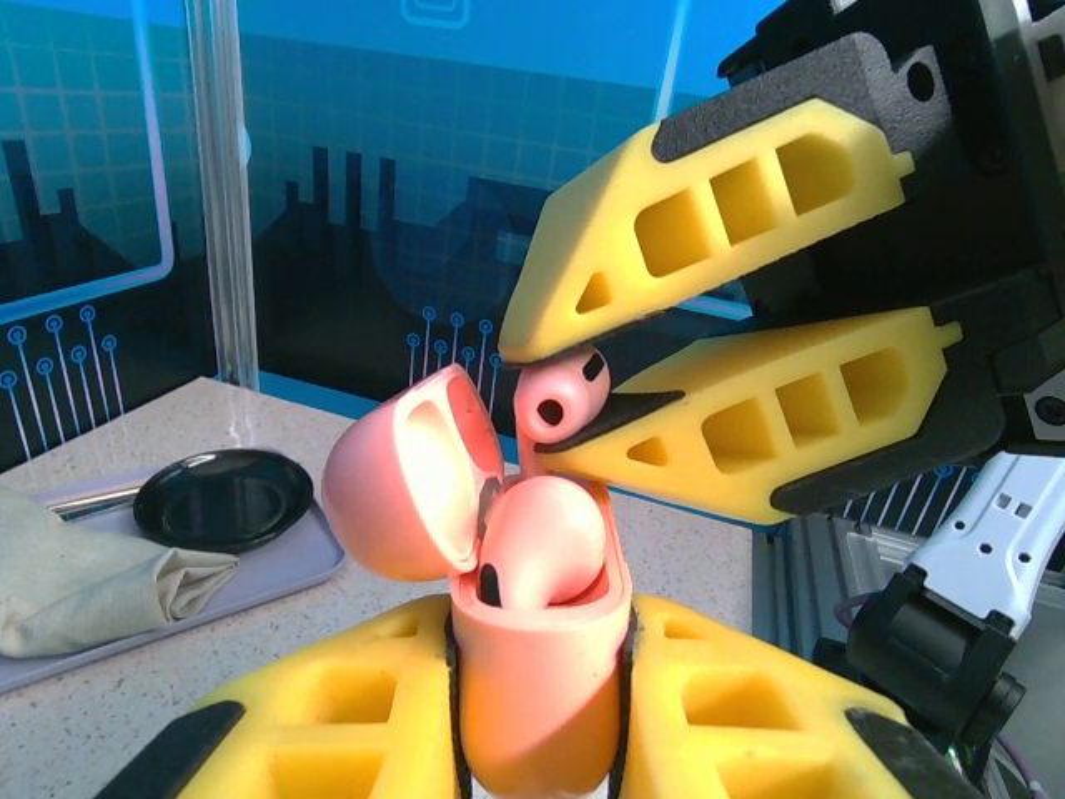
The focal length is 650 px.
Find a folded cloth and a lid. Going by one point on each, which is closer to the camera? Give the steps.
Folded cloth: at (85, 575), depth ≈ 49.0 cm
Lid: at (400, 476), depth ≈ 6.6 cm
Compare the depths: 6.6 < 49.0
Closer to the camera: lid
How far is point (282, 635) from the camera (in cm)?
48.5
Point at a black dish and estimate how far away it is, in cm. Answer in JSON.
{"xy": [223, 496], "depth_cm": 60.5}
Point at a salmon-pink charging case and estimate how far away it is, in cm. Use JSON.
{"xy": [534, 739], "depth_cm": 6.9}
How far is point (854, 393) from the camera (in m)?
0.107
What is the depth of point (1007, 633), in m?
0.354
